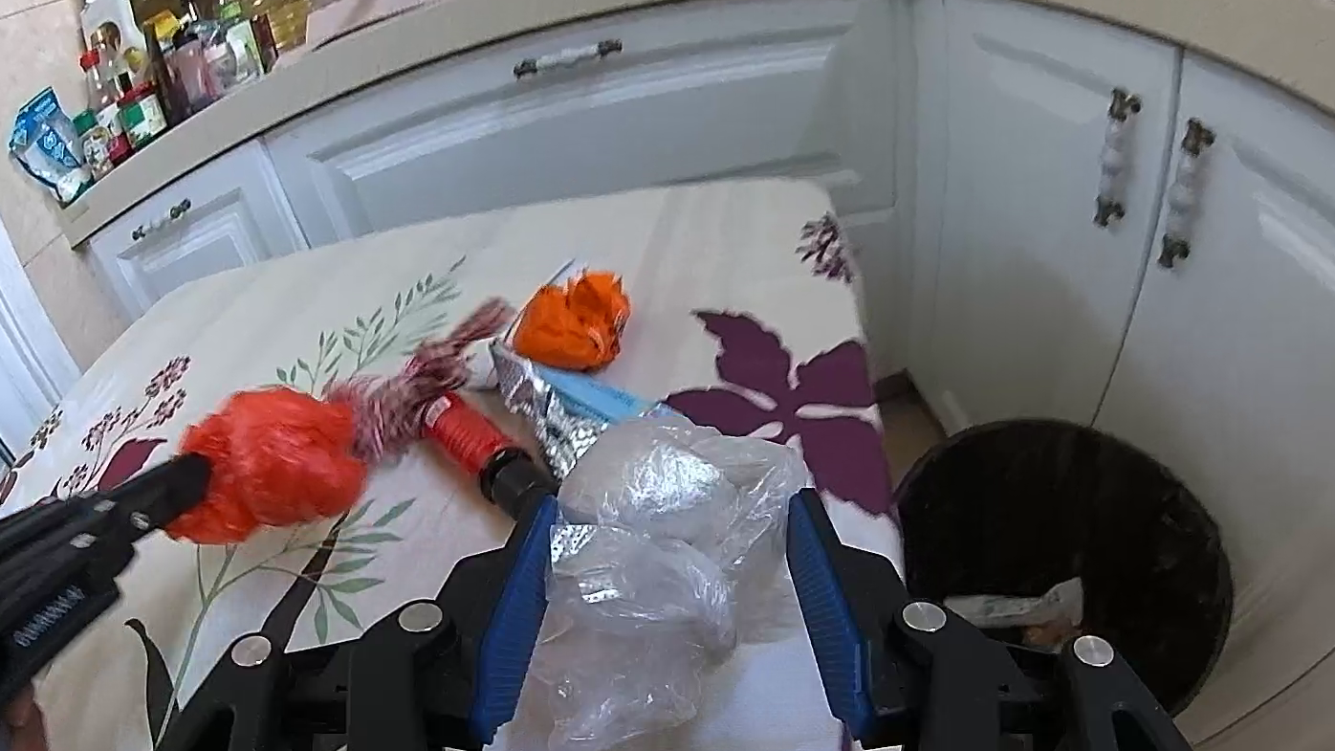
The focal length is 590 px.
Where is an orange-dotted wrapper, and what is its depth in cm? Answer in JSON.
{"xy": [575, 325], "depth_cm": 24.0}
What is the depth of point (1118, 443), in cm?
36.9
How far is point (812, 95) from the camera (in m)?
0.654
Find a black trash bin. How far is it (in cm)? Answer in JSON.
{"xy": [1020, 507], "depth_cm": 42.6}
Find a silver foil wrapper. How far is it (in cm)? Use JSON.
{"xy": [564, 433], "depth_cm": 21.0}
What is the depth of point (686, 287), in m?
0.304
